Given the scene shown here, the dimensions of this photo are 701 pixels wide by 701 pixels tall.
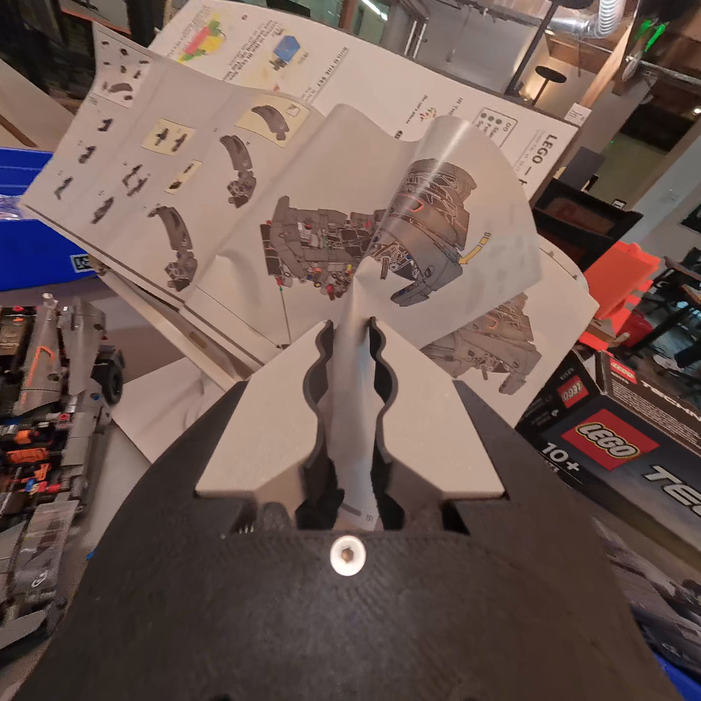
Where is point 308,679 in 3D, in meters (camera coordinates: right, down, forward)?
(-0.005, 0.042, 0.038)

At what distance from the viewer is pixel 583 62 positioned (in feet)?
15.238

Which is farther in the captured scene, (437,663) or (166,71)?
(166,71)

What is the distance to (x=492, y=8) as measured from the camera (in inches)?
186.21

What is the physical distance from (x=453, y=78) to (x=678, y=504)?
0.364 metres

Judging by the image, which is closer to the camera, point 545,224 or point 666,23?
point 545,224

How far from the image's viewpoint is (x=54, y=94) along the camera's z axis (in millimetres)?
2769

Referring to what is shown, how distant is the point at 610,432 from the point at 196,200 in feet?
1.141

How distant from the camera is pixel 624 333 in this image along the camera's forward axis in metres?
3.036

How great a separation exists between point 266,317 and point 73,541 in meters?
0.261

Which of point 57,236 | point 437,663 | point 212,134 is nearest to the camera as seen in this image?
point 437,663

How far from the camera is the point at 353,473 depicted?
159 mm

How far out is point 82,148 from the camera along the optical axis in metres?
0.287

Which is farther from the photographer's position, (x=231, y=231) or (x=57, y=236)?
(x=57, y=236)

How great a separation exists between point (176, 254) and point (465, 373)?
0.738 feet

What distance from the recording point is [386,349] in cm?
10.9

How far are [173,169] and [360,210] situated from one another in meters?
0.159

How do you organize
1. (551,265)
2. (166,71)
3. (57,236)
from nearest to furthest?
(551,265)
(166,71)
(57,236)

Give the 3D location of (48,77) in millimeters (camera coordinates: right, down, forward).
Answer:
(-2870, -2596, 2826)

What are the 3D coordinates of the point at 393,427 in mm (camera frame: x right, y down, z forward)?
(11, 20, 78)

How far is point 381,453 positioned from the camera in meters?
0.072

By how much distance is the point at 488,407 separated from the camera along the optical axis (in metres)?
0.084

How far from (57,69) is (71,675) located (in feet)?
16.459
